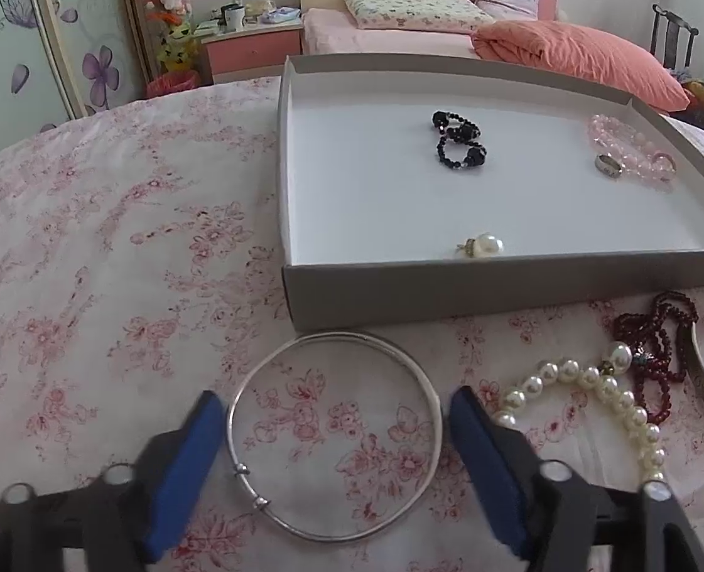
Question: Out of the point at column 109, row 165 and the grey shallow box at column 529, row 294, which is closer in?
Answer: The grey shallow box at column 529, row 294.

Question: Out of the point at column 536, row 104 and the point at column 112, row 49, which is closer in?
Answer: The point at column 536, row 104.

Question: Out of the point at column 613, row 113 and the point at column 484, row 309, which is closer in?
Answer: The point at column 484, row 309.

Question: How far back from the lens is the point at column 605, row 397 (mm)?
Answer: Roughly 118 mm.

Question: Measure the straight-line distance from the grey shallow box at column 529, row 294 to the point at column 484, row 309. (Unit: mm)
Answer: Roughly 18 mm.

Question: Compute the norm of the vector from the point at column 605, row 397 to the point at column 112, row 49. (Unit: mm)
Answer: Roughly 2006 mm.

